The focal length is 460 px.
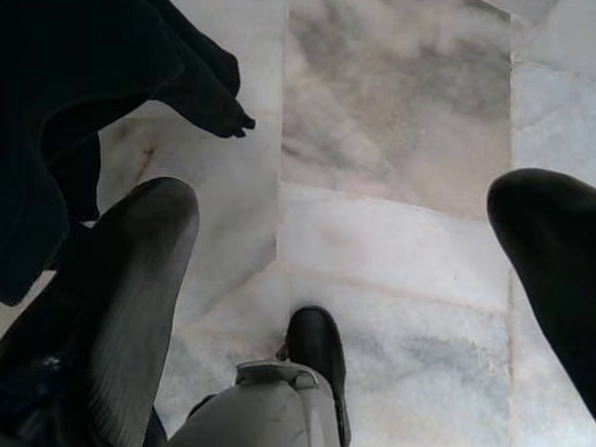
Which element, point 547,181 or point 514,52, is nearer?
point 547,181

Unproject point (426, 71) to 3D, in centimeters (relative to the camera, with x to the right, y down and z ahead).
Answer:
(17.7, -21.0, 63.5)

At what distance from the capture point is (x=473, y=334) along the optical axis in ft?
2.007

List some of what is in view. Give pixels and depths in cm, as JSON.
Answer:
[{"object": "marble floor", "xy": [398, 80], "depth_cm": 63.7}]

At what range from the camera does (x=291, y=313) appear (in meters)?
0.633

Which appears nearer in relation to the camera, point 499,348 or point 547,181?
point 547,181

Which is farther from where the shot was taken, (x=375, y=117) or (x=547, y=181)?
(x=375, y=117)

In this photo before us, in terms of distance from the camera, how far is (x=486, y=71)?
628 millimetres

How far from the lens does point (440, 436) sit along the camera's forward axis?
0.610m

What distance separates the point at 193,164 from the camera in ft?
2.159

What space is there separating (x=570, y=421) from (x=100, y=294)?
689mm

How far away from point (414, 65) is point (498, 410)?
0.464 meters

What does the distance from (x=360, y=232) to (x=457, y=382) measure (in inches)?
8.88

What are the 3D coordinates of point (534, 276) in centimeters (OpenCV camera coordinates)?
(4.5, 1.0, 9.0)

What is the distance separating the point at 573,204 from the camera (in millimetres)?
79

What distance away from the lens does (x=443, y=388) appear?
61.2 cm

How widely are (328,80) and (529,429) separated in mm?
521

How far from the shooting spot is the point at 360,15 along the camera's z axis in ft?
2.121
